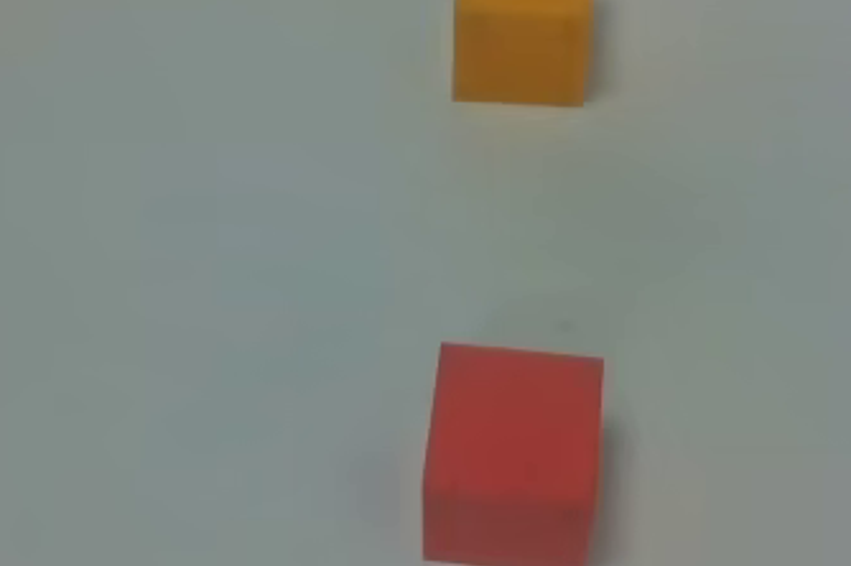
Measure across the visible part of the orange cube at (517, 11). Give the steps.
Physical span: about 3.6 cm
Edge pixels: (456, 9), (591, 14)
Span in pixels = sqrt((591 - 456)^2 + (14 - 9)^2) = 135 px
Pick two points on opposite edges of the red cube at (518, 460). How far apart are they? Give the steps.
Physical span: about 3.7 cm
Edge pixels: (429, 450), (599, 469)
Span in pixels = sqrt((599 - 429)^2 + (469 - 450)^2) = 171 px
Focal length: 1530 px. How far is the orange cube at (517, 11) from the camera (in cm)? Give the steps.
Depth = focal length * physical span / span in pixels = 1530 * 3.6 / 135 = 40.8 cm
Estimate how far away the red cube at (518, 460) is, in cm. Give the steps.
Depth = focal length * physical span / span in pixels = 1530 * 3.7 / 171 = 33.1 cm
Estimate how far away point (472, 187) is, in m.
0.420
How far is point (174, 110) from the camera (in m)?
0.437
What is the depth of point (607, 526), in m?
0.359
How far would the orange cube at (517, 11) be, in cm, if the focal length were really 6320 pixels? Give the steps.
Depth = focal length * physical span / span in pixels = 6320 * 3.6 / 135 = 168.5 cm
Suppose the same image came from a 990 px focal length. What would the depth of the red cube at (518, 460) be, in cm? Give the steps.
Depth = focal length * physical span / span in pixels = 990 * 3.7 / 171 = 21.4 cm
